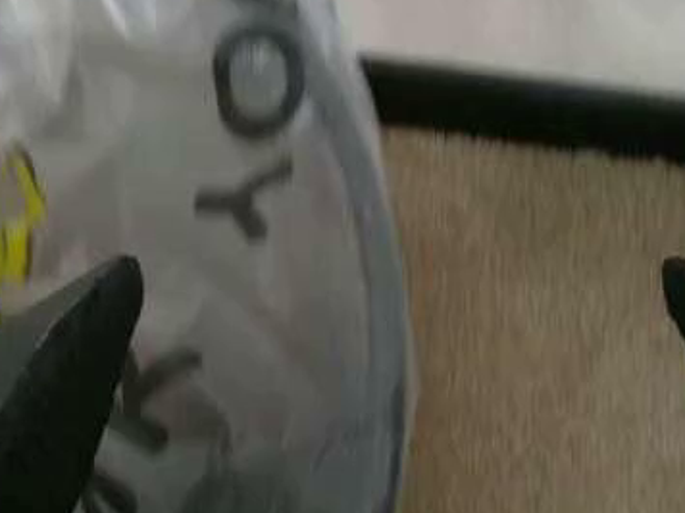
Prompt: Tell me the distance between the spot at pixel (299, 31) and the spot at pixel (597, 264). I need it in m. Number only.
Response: 0.347

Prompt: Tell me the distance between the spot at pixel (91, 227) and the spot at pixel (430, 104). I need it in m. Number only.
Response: 0.344

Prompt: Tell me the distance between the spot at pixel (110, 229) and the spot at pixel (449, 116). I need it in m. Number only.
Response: 0.350

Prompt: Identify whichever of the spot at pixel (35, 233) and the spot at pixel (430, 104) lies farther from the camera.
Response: spot at pixel (430, 104)

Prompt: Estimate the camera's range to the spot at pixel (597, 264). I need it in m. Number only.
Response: 0.449

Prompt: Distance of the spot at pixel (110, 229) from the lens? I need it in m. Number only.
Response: 0.171

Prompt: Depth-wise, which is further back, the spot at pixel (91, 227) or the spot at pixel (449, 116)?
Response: spot at pixel (449, 116)

